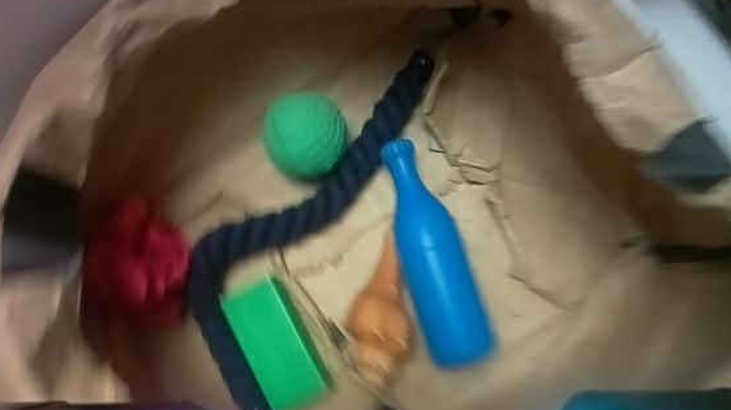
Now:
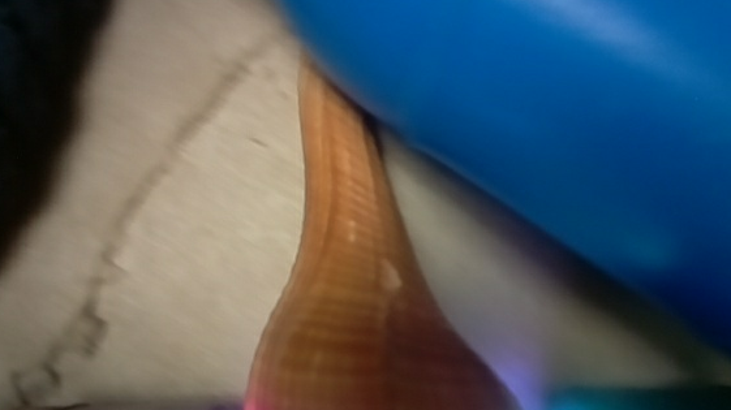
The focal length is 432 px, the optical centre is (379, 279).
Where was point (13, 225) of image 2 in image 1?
[329, 224]
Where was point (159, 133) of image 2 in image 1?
[376, 215]
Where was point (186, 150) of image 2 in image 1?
[382, 222]
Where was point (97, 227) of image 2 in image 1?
[351, 233]
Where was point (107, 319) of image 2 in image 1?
[345, 258]
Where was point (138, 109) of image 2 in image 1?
[373, 206]
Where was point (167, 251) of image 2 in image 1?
[367, 247]
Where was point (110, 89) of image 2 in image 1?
[367, 197]
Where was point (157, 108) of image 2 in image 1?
[378, 208]
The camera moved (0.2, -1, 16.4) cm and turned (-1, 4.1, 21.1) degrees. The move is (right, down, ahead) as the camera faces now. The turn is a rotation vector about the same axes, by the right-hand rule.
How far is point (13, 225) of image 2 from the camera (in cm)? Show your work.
In image 1: (329, 224)
Lens distortion: too large to triangulate
Estimated depth ≈ 5.9 cm
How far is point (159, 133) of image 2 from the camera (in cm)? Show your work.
In image 1: (376, 215)
Lens distortion: small
With the camera's turn undone = (376, 215) rotated by (1, -4.1, -21.1) degrees = (321, 218)
Shift in x = 321 - 159 = 162 px
Pixels from centre = 321 - 379 = -58 px
Depth = (focal length · move right - pixels from centre · move ahead) / shift = (432 · 0.2 - (-58) · 16.4) / 162 = (86.4 - (-951.2)) / 162 = 1037.6 / 162 = 6.4 cm
